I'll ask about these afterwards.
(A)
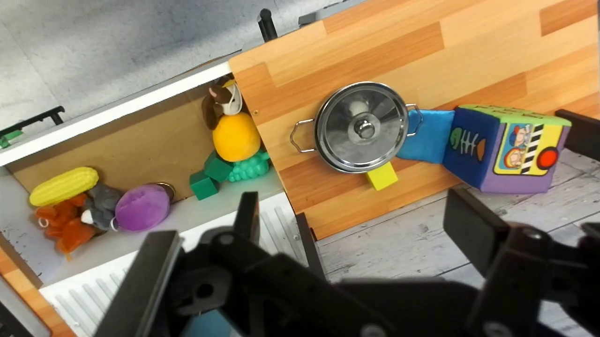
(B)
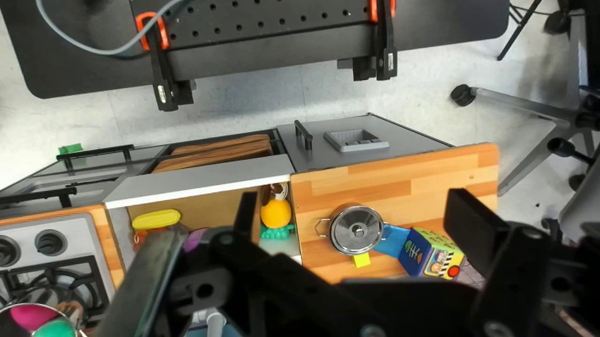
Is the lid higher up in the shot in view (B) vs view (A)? no
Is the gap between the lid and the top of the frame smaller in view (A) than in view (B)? yes
